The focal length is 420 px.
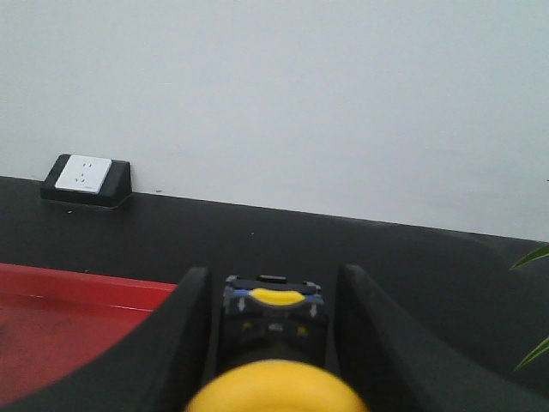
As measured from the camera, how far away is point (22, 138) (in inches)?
35.47

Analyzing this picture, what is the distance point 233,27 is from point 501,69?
0.481 m

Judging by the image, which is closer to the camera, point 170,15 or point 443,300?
point 443,300

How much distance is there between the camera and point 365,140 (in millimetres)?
833

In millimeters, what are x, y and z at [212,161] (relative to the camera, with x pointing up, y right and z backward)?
(65, -129, -880)

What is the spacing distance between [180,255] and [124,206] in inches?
8.75

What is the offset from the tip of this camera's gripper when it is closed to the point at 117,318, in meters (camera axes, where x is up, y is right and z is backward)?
(-0.128, -0.198, -0.417)

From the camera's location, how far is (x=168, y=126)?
33.83 inches

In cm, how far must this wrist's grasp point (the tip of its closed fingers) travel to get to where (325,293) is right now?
52.0

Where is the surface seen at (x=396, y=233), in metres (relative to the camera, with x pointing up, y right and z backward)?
(-0.079, 0.243, -0.848)

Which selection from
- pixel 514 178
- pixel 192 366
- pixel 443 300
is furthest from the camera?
pixel 514 178

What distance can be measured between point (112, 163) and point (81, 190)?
0.084 meters

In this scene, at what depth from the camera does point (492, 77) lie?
767mm

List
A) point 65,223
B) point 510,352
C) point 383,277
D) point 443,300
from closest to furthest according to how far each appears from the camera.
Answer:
point 510,352
point 443,300
point 383,277
point 65,223

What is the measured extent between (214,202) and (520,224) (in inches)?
24.90

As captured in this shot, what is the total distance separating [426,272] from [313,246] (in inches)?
7.63

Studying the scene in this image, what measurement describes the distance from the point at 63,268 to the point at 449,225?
723 millimetres

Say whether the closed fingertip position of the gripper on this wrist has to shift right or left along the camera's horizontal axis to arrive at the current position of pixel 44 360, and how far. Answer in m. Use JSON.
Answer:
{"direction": "left", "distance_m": 0.250}

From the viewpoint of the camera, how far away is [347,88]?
79.6 cm

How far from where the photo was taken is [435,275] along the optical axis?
0.710m

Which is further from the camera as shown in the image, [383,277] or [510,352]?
[383,277]

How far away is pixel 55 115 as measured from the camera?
0.873 meters

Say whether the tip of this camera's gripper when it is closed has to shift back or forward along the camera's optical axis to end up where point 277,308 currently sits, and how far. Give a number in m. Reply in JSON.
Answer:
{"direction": "back", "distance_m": 0.018}

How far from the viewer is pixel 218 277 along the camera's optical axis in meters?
0.646

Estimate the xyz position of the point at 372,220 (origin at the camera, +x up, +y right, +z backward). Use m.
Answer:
(-0.057, 0.206, -0.896)

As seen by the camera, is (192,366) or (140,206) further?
(140,206)

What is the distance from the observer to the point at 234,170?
0.883 metres
